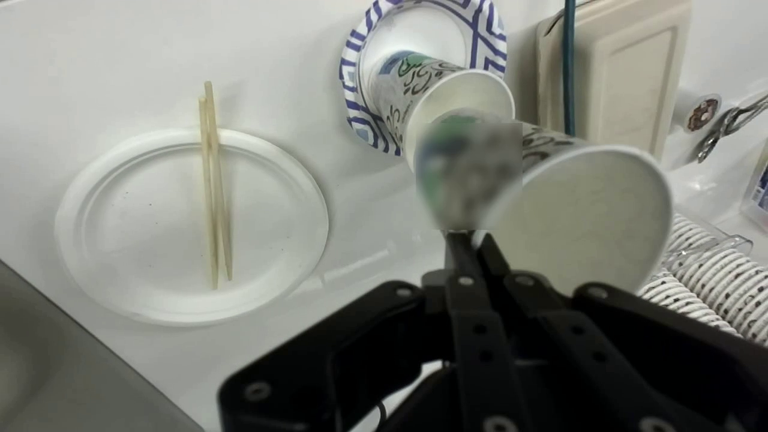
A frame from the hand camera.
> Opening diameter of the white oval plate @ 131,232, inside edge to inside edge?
about 207 millimeters
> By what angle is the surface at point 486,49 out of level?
about 63 deg
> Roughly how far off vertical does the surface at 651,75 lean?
about 88 deg
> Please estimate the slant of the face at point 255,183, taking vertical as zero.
about 88 deg
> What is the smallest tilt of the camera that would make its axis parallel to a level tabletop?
about 48 deg
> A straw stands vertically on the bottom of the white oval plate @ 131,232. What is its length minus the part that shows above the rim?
about 14 millimeters
